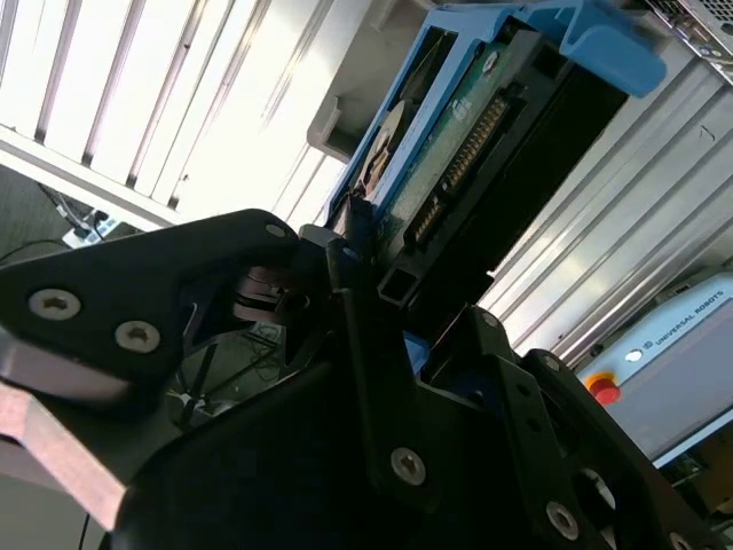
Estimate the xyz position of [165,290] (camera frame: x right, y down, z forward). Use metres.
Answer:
(-0.034, 0.003, 0.078)

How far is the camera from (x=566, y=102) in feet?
0.313

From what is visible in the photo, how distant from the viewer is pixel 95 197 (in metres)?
0.420

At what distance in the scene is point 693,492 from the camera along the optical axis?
189.9 centimetres

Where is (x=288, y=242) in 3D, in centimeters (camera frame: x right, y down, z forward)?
(-1.8, -0.7, 10.8)

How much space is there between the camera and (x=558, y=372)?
11.6 centimetres

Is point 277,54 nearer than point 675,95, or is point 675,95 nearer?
point 277,54

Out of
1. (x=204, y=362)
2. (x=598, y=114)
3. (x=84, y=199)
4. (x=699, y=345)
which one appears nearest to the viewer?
(x=598, y=114)

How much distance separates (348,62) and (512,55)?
0.290m

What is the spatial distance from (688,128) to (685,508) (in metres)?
0.426

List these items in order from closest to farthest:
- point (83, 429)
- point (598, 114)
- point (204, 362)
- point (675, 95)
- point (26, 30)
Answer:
point (83, 429), point (598, 114), point (26, 30), point (675, 95), point (204, 362)

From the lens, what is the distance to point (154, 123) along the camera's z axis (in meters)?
0.390

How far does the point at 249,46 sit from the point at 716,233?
1.584 ft

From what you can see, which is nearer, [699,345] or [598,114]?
[598,114]

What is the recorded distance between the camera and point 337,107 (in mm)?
369

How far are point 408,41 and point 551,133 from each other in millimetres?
292

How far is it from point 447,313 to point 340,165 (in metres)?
0.313

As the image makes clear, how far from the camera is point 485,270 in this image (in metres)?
0.116

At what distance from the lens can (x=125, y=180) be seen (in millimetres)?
415

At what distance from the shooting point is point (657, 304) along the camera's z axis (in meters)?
0.475

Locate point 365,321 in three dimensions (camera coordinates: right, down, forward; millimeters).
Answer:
(0, 10, 90)

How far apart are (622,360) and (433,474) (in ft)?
1.677

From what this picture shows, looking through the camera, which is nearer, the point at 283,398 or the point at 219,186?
the point at 283,398
